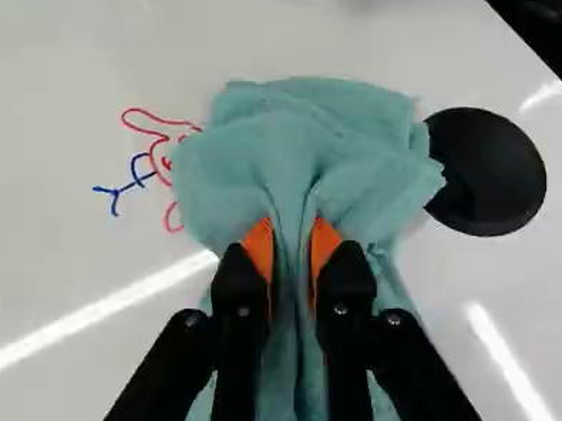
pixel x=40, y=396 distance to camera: 7.8 in
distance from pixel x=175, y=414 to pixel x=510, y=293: 7.3 in
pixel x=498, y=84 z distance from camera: 9.0 in
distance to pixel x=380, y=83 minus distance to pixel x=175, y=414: 4.7 in
